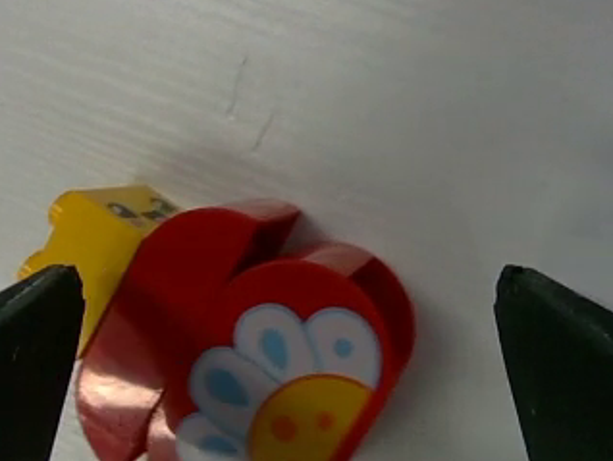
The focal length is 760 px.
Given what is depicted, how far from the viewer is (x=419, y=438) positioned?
179 mm

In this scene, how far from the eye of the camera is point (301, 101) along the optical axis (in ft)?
0.58

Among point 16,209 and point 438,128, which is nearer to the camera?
point 438,128

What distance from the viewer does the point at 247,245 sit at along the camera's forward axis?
154 millimetres

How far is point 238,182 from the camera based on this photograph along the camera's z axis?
0.18 m

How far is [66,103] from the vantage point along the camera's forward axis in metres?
0.19

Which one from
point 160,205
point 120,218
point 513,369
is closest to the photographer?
point 513,369

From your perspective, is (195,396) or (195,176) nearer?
(195,396)

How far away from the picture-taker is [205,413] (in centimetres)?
15.8

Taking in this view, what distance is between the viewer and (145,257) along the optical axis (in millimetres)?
159

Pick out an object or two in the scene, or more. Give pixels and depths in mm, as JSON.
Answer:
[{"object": "red flower-print brick", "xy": [272, 421], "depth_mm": 155}, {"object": "small yellow brick", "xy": [95, 242], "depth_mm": 162}]

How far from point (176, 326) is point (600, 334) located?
85 millimetres

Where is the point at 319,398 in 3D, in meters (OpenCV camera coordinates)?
(0.002, 0.033, 0.152)

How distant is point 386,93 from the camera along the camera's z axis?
0.568 feet

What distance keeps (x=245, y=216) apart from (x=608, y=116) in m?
0.08

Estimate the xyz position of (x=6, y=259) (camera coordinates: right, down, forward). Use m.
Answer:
(-0.081, 0.008, 0.203)

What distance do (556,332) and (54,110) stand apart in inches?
5.42

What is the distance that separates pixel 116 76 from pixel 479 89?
9.0cm
